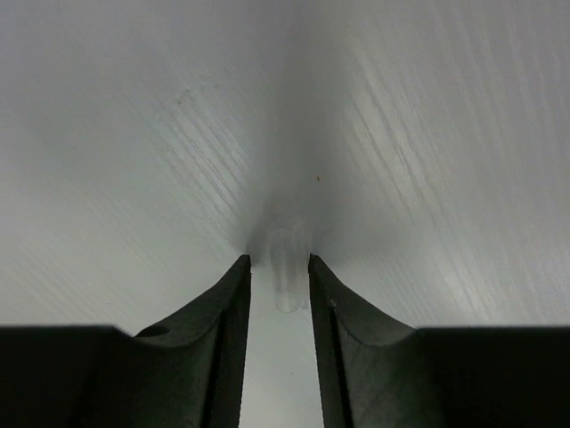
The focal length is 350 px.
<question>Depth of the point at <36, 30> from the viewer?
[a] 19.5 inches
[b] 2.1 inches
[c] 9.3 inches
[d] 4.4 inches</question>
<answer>d</answer>
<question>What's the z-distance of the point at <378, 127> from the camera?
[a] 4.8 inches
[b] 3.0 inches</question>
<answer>a</answer>
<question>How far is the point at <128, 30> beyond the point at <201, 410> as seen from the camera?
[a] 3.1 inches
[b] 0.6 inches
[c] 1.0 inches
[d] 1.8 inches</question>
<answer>d</answer>
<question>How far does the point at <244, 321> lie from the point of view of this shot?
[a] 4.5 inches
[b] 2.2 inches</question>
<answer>a</answer>
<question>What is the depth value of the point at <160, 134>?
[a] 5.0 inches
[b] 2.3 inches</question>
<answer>a</answer>
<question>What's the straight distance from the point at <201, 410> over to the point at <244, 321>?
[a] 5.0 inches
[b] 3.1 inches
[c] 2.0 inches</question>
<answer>c</answer>
